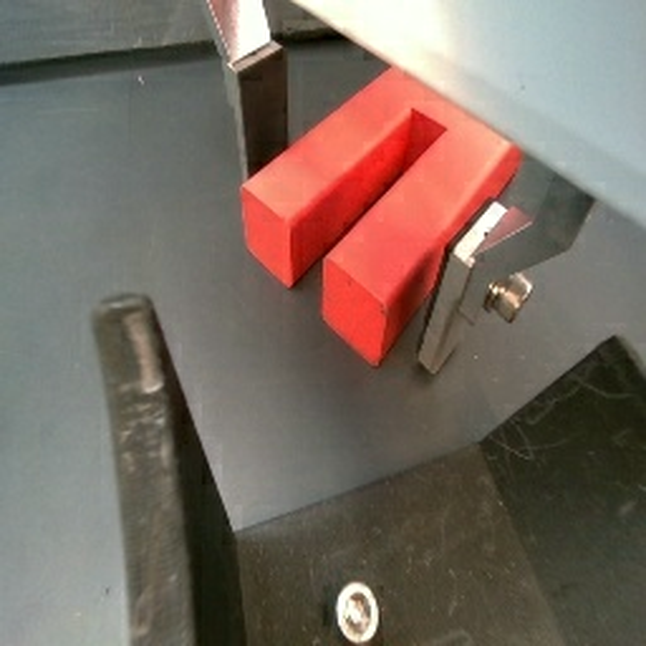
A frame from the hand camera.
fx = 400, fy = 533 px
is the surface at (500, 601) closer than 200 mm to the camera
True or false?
True.
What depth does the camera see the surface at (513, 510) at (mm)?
103 mm.
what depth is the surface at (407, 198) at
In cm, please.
13.6 cm.
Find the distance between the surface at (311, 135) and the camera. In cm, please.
15.3 cm.
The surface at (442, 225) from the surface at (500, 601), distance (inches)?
3.3 in.
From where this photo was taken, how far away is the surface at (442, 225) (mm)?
131 mm.
